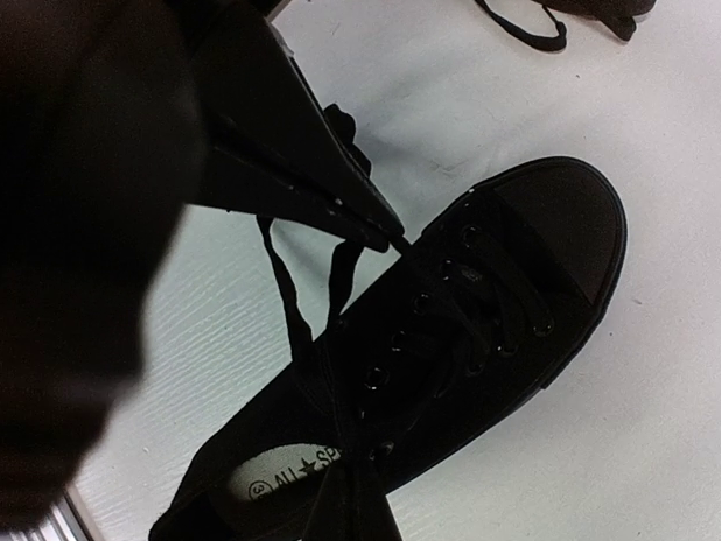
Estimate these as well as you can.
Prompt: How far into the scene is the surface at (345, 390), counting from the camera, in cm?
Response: 14 cm

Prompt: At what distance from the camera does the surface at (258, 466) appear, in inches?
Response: 6 in

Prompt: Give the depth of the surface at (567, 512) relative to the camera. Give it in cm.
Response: 17 cm

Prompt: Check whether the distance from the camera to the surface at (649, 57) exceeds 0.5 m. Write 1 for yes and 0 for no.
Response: 0

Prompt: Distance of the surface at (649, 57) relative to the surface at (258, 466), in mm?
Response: 342 mm

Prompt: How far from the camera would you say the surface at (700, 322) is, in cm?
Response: 17 cm

